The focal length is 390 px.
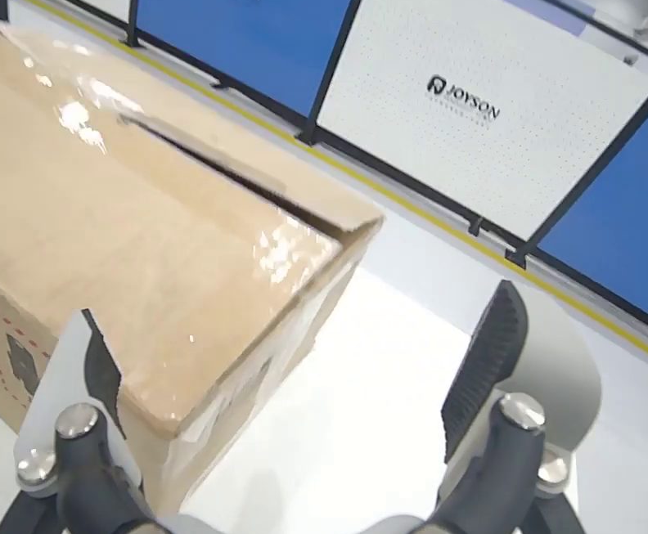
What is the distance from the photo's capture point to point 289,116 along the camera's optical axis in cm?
254.7

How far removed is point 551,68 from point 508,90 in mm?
213

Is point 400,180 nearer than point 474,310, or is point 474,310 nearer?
point 474,310

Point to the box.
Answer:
[41, 197]

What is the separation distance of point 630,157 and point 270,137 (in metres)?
1.90

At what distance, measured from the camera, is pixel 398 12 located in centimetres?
205.7

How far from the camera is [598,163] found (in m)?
2.03

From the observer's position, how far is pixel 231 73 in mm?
2557

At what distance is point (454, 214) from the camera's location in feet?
8.03

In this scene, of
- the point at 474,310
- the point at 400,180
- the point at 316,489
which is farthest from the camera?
the point at 400,180

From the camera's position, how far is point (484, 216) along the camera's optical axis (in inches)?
93.83

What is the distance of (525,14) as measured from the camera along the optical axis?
1.85m

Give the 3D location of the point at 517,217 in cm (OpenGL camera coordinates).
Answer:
(113.1, 27.8, -231.5)

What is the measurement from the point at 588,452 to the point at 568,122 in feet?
5.10

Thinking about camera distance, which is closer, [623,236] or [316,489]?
[316,489]

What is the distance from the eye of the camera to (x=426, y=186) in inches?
96.02

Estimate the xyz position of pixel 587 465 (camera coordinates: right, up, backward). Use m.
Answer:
(0.908, -0.690, -1.351)

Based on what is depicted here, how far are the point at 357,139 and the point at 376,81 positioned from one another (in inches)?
14.25
